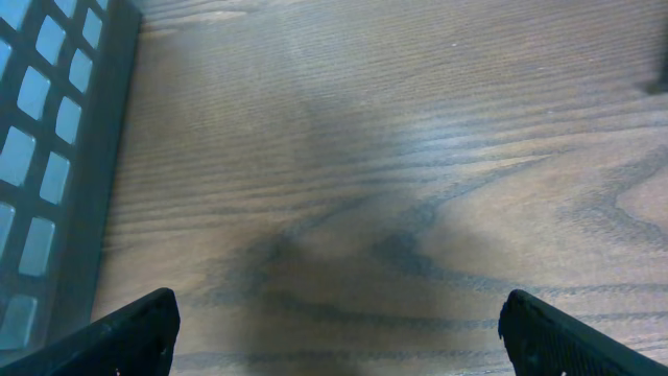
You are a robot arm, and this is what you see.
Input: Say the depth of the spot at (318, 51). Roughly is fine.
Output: 0.25 meters.
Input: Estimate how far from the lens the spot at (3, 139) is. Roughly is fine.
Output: Close to 0.15 meters.
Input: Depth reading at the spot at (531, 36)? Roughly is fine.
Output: Roughly 0.23 meters from the viewpoint.
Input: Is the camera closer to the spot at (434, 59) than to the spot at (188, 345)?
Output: No.
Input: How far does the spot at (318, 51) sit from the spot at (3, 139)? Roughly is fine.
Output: Somewhere around 0.19 meters.
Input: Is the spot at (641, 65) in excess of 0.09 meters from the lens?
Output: Yes.
